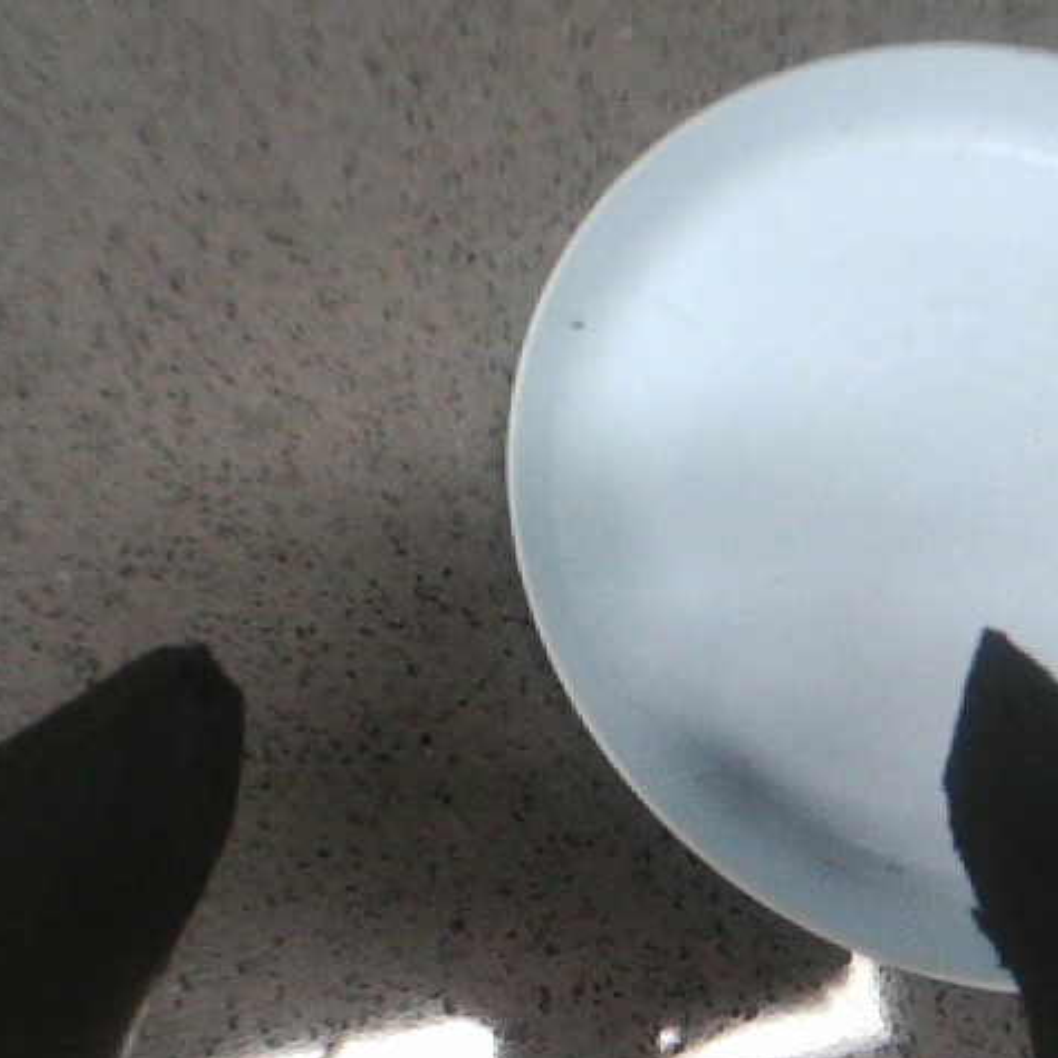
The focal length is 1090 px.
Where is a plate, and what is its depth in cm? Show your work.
Position in the image: (920, 356)
Opposite edges: (909, 47), (909, 967)
Apparent size = 967 - 47 = 920 px
Actual size: about 18.0 cm
Depth = focal length * actual size / apparent size = 1090 * 18.0 / 920 = 21.3 cm
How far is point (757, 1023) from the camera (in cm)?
19.3
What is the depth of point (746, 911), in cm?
19.8
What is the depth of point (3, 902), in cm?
7.1
